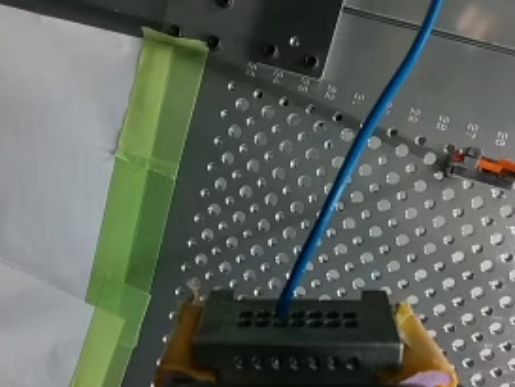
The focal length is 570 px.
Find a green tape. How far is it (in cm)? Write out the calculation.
Location: (170, 65)
Endpoints: (99, 240), (158, 254)
Size in the image = sqrt((158 - 99)**2 + (254 - 240)**2) = 61 px
True size ~ 4.9 cm
Distance = focal length * true size / size in the image = 570 * 4.9 / 61 = 45.8 cm
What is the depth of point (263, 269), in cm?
42.5
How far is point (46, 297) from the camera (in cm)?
46.4
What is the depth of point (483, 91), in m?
0.382
